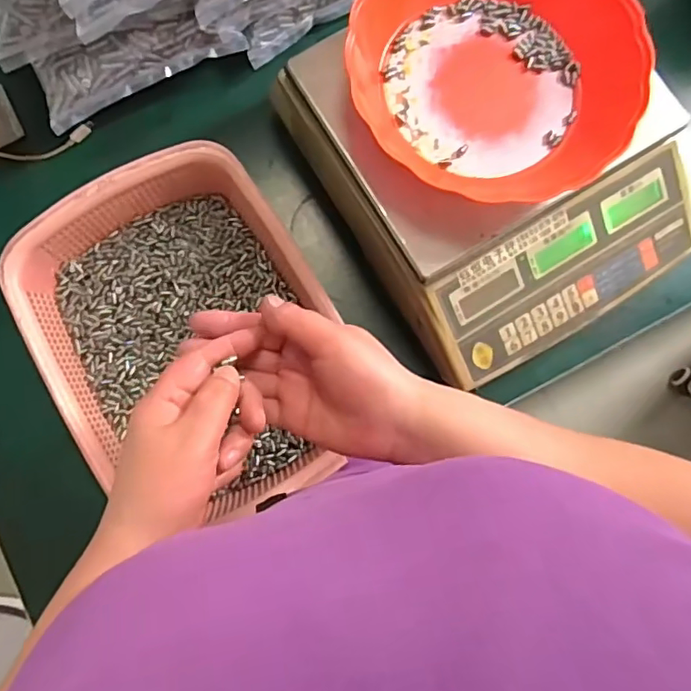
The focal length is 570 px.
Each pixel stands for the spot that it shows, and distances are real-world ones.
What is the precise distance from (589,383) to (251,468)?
1.023m

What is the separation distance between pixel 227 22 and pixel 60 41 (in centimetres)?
14.4

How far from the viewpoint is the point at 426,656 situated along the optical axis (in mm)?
182

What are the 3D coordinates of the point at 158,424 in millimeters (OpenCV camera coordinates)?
(-99, 41, 296)

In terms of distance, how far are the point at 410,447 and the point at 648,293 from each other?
1.170ft

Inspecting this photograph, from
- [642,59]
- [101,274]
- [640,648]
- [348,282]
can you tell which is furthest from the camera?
[348,282]

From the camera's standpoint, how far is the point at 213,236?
0.496 m

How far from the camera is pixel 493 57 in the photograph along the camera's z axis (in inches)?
17.15

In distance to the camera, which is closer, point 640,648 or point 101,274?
point 640,648

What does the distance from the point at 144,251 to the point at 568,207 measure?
0.357 metres

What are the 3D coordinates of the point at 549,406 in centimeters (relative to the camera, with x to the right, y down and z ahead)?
(43.4, 12.6, 125.9)

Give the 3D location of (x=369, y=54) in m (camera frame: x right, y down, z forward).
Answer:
(0.018, -0.216, 0.407)

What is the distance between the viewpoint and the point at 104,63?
46.4cm

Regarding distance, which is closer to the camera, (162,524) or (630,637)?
(630,637)

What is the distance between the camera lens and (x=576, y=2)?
422mm

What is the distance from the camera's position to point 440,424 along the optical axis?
1.063ft

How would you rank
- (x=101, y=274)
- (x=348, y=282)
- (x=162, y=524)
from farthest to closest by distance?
1. (x=348, y=282)
2. (x=101, y=274)
3. (x=162, y=524)

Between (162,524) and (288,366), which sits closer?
(162,524)

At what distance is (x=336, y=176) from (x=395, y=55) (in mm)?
103

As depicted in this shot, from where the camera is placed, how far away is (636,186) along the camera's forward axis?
1.562 ft

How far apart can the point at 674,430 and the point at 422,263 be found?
1159mm

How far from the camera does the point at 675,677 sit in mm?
174

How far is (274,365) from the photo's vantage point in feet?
1.168
